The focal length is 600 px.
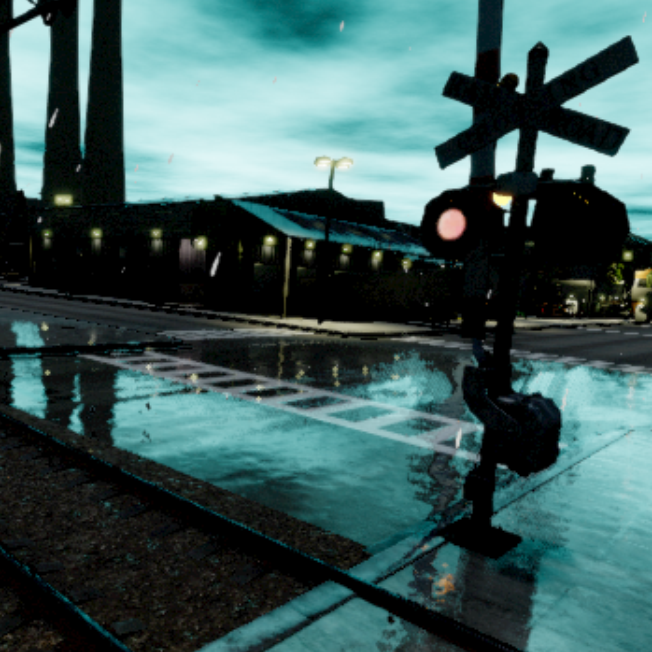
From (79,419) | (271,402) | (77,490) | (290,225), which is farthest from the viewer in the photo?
(290,225)

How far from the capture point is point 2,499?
6.82m

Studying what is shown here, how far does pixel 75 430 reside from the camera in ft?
34.3

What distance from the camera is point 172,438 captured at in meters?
10.5

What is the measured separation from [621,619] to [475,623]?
53.6 inches

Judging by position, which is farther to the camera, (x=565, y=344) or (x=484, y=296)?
(x=565, y=344)

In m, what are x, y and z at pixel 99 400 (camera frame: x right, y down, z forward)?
(-5.11, 1.71, 12.97)

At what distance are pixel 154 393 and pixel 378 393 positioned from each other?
6189 mm

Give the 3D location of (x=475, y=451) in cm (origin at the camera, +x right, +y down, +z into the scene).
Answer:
(279, 242, 1152)

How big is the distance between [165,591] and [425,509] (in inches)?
164

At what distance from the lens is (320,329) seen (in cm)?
3407

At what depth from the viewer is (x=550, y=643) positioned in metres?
4.80

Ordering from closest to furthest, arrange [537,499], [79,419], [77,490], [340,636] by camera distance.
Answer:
[340,636], [77,490], [537,499], [79,419]

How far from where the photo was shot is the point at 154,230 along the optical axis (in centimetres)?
4781

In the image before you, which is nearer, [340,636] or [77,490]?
[340,636]

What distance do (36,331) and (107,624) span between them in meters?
20.7

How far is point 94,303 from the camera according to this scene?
4563cm

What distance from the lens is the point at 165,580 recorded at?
5.33m

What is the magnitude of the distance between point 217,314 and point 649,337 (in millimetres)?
38233

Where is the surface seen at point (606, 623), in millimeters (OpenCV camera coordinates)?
(2389, 2575, 5221)

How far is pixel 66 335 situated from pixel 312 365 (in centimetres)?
957

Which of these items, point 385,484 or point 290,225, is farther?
point 290,225

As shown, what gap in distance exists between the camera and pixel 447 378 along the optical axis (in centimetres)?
2068
